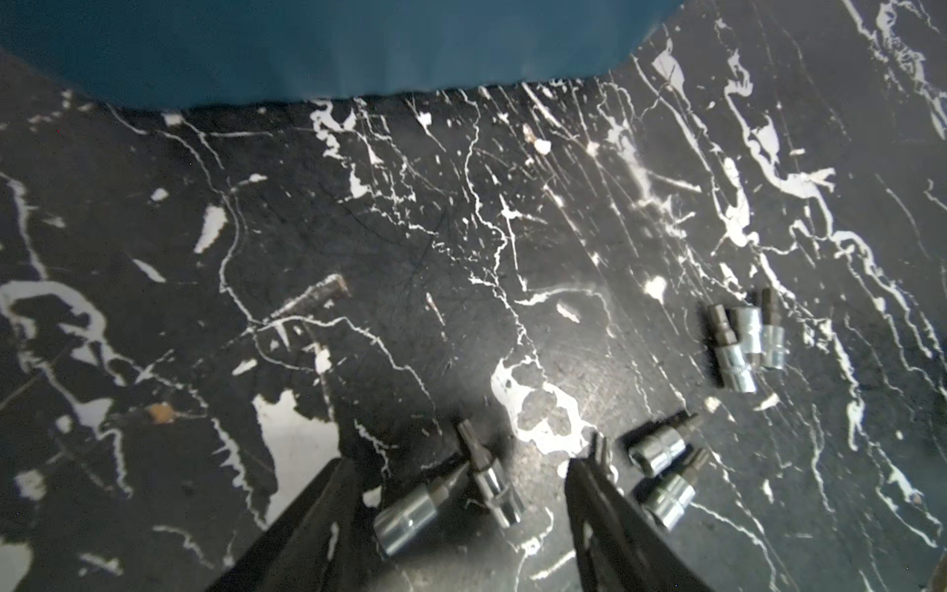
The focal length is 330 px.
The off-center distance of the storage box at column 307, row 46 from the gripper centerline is 42 millimetres left.
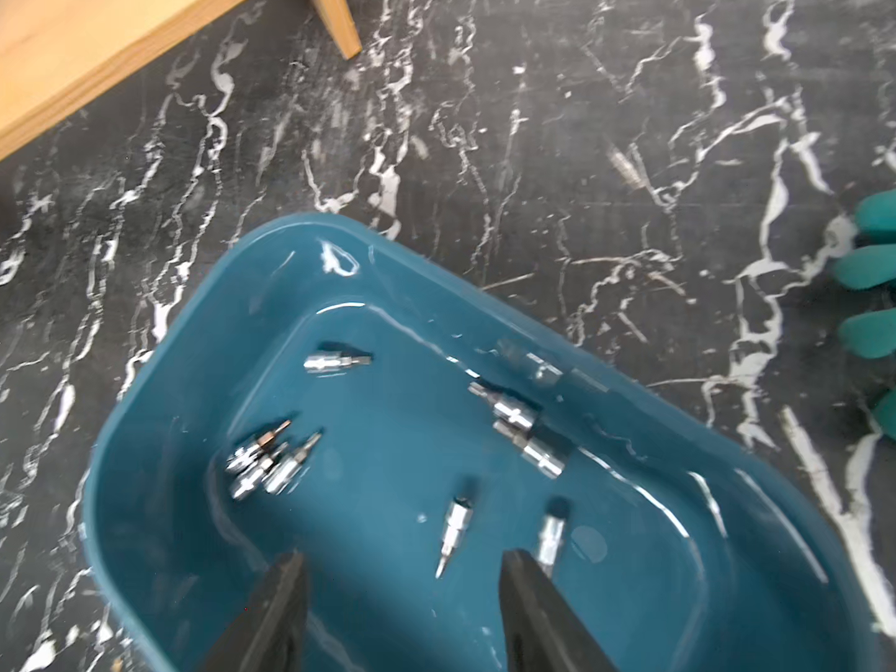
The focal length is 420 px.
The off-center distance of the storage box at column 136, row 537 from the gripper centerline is 115 millimetres left.
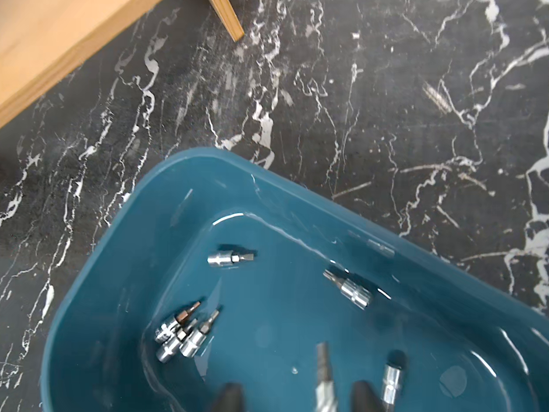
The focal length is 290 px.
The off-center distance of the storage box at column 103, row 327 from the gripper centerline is 126 millimetres left.
